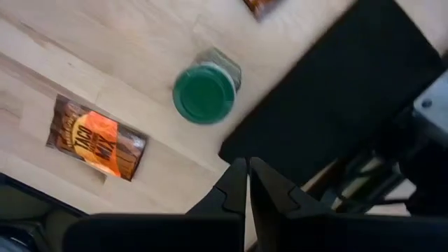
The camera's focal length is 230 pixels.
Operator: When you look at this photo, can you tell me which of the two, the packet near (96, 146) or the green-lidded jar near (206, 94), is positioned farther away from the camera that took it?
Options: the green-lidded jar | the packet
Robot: the packet
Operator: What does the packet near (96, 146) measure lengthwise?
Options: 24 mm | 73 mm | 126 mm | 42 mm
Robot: 126 mm
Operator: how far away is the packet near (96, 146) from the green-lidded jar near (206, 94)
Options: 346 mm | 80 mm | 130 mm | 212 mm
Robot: 212 mm
